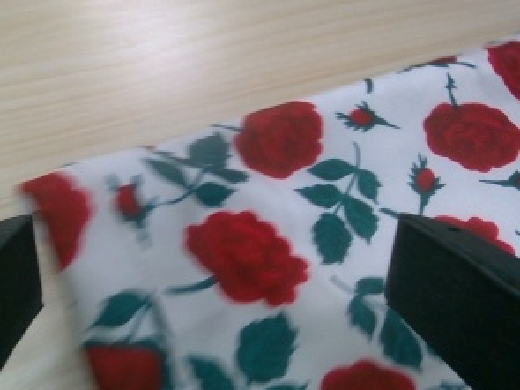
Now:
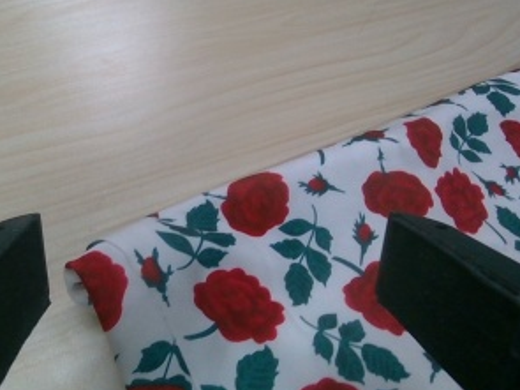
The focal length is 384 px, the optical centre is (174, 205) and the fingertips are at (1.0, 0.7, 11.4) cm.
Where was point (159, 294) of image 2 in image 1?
[137, 231]
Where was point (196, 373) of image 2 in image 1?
[183, 336]
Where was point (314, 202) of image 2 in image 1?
[357, 138]
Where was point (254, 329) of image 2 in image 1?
[267, 287]
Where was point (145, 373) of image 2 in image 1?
[108, 329]
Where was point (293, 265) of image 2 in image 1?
[325, 215]
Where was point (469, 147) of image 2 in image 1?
out of view
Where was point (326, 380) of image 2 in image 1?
[366, 362]
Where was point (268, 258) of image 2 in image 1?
[292, 204]
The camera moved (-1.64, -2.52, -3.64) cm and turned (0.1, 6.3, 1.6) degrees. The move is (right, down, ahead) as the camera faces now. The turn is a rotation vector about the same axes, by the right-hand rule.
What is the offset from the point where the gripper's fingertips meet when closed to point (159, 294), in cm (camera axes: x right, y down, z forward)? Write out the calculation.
Same point in image 1: (137, 231)
Lens distortion: small
With the camera's turn undone = (137, 231) rotated by (-0.1, -6.3, -1.6) degrees = (95, 234)
Disparity in x = 95 - 159 = -64 px
Pixels from centre = 95 - 174 = -79 px
Depth = (focal length · move right - pixels from centre · move ahead) / disparity = (384 · (-1.64) - (-79) · (-3.64)) / (-64) = (-629.76 - 287.56) / (-64) = -917.32 / (-64) = 14.3 cm
Right of the camera = (x - centre x) · depth / focal length = (159 - 174) · 14.3 / 384 = -0.6 cm
Down from the camera = (y - centre y) · depth / focal length = (294 - 205) · 14.3 / 384 = 3.3 cm
From the fingertips = (right, down, depth) - fingertips = (-0.6, 3.3, 14.3) - (1.0, 0.7, 11.4) = (-1.6, 2.6, 2.9) cm
If I closed now, would that point be between the fingertips? no
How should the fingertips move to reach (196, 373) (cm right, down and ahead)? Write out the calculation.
Same point in image 1: (183, 336)
Lens distortion: small
With the camera's turn undone = (183, 336) rotated by (-0.1, -6.3, -1.6) degrees = (144, 337)
Disparity in x = 144 - 196 = -52 px
Pixels from centre = 144 - 174 = -30 px
Depth = (focal length · move right - pixels from centre · move ahead) / disparity = (384 · (-1.64) - (-30) · (-3.64)) / (-52) = (-629.76 - 109.2) / (-52) = -738.96 / (-52) = 14.2 cm
Right of the camera = (x - centre x) · depth / focal length = (196 - 174) · 14.2 / 384 = 0.8 cm
Down from the camera = (y - centre y) · depth / focal length = (373 - 205) · 14.2 / 384 = 6.2 cm
From the fingertips = (right, down, depth) - fingertips = (0.8, 6.2, 14.2) - (1.0, 0.7, 11.4) = (-0.2, 5.5, 2.8) cm
If I closed now, would that point be between the fingertips? no
